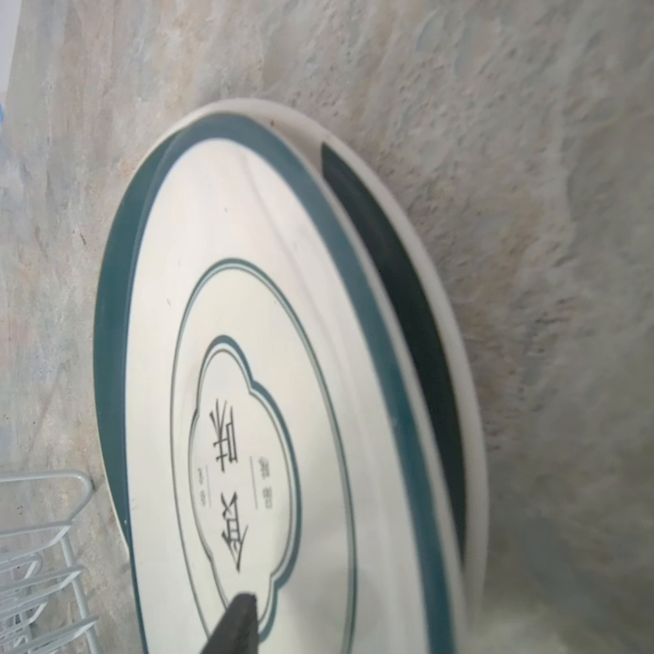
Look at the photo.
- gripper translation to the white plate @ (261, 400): Left 1.5 centimetres, up 2.5 centimetres, forward 4.3 centimetres.
